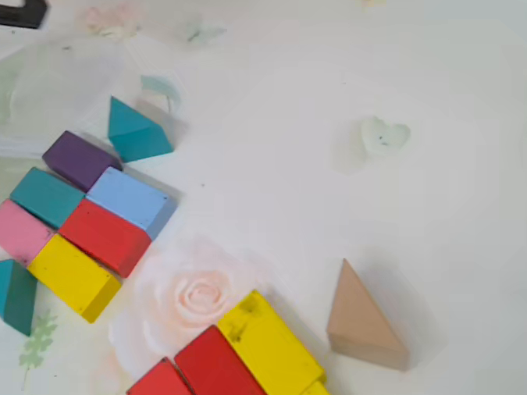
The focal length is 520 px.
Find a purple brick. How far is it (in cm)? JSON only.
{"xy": [74, 158], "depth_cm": 39.1}
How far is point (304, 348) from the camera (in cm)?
27.5
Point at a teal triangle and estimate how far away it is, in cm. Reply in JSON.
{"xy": [1, 282], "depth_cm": 33.3}
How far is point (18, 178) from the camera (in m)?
0.42
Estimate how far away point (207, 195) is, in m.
0.36
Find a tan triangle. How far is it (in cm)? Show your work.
Location: (361, 333)
Opposite edges: (331, 344), (381, 310)
Size in pixels = √((381 - 331)² + (344 - 310)²) = 60 px
Real size ≈ 3.0 cm
Depth = focal length · real size / size in pixels = 520 · 3.0 / 60 = 26.0 cm
